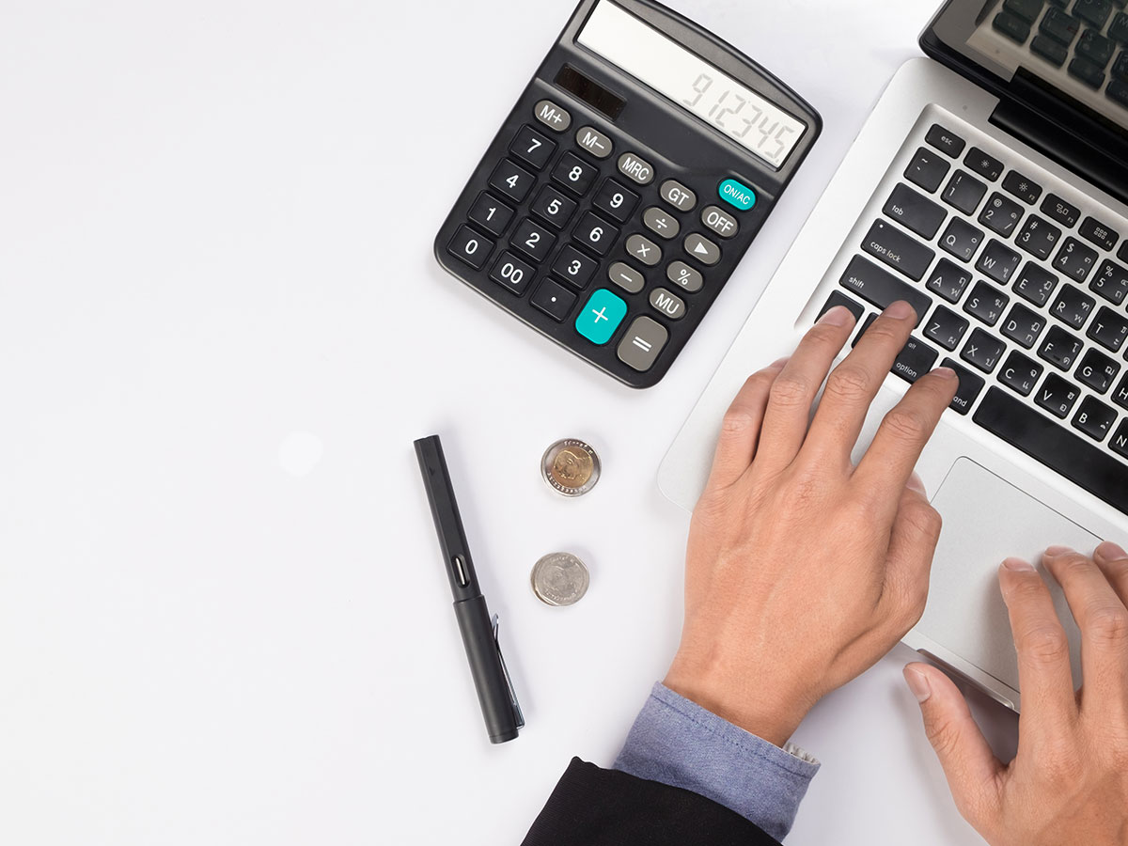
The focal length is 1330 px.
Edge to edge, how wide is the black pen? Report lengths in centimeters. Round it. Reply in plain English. The real width of the black pen is roughly 1 centimeter.
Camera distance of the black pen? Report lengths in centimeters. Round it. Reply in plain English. The range from the camera to the black pen is 60 centimeters.
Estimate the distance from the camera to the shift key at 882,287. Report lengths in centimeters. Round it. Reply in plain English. The shift key at 882,287 appears at a camera distance of 58 centimeters.
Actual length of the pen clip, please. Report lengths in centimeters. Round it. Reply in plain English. Tip to tip, the pen clip measures about 5 centimeters.
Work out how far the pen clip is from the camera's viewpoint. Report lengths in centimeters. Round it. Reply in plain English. Measured from the camera, the pen clip is 60 centimeters away.
